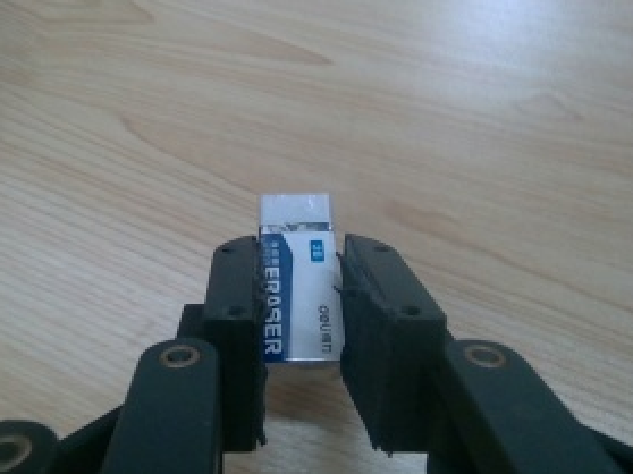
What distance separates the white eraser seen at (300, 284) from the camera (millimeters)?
100
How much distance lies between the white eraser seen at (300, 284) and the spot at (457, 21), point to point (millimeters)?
141
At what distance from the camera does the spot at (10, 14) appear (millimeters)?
184
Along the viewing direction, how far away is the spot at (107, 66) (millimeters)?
172
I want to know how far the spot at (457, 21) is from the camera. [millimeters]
193
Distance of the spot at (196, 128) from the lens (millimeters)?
159
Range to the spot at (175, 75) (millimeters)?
171
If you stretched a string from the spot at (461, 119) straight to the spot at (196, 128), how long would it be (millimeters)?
87
